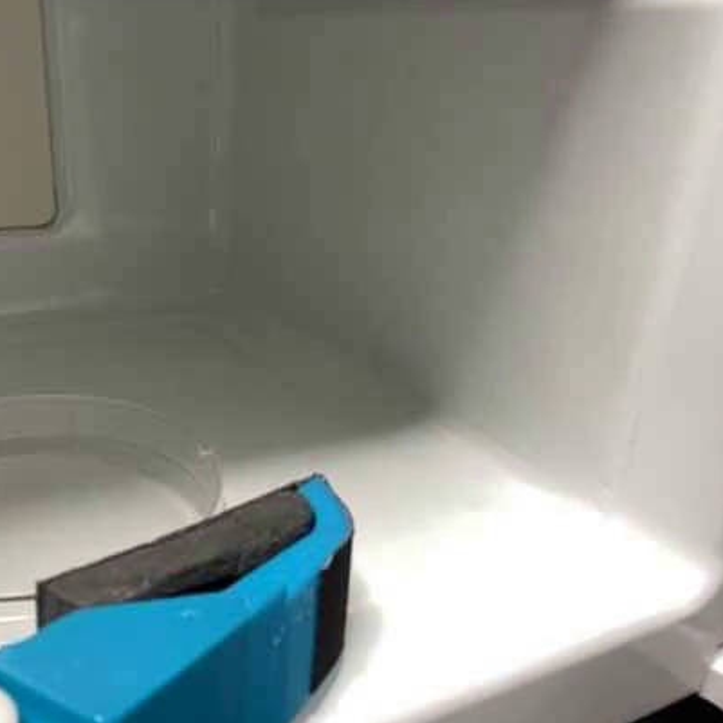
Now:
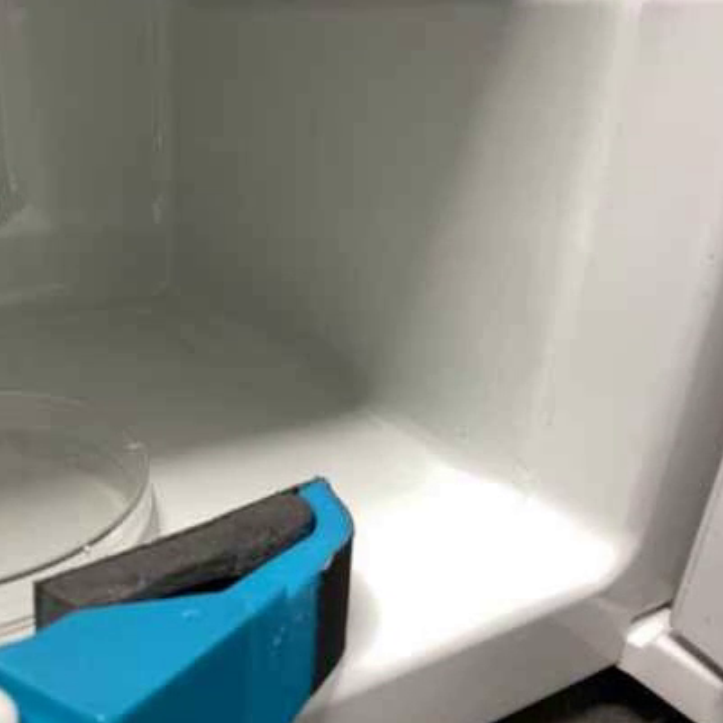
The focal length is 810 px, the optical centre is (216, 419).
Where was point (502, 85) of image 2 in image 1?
[593, 89]
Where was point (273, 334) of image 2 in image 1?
[332, 342]
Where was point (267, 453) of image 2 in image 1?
[331, 463]
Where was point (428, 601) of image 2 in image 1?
[507, 621]
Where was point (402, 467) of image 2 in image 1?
[472, 481]
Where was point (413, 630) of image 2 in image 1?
[494, 651]
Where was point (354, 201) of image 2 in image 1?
[425, 207]
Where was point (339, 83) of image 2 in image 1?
[414, 88]
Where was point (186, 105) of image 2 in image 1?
[248, 110]
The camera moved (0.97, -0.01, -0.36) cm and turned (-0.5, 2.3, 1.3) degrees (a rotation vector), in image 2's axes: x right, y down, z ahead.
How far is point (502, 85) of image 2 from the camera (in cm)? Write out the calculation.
Same point in image 1: (593, 89)
Lens distortion: small
Corrected for the turn = (593, 89) rotated by (0.5, -2.3, -1.3) degrees = (548, 79)
Disparity in x = 548 - 502 = 46 px
Pixels from centre = 548 - 216 = 332 px
Depth = (focal length × move right - pixels from centre × move ahead) / disparity = (810 × 0.97 - 332 × (-0.36)) / 46 = (785.7 - (-119.52)) / 46 = 905.22 / 46 = 19.7 cm
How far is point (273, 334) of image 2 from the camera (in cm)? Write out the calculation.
Same point in image 1: (332, 342)
Lens distortion: small
Corrected for the turn = (332, 342) rotated by (0.5, -2.3, -1.3) degrees = (297, 333)
Disparity in x = 297 - 273 = 24 px
Pixels from centre = 297 - 216 = 81 px
Depth = (focal length × move right - pixels from centre × move ahead) / disparity = (810 × 0.97 - 81 × (-0.36)) / 24 = (785.7 - (-29.16)) / 24 = 814.86 / 24 = 34.0 cm
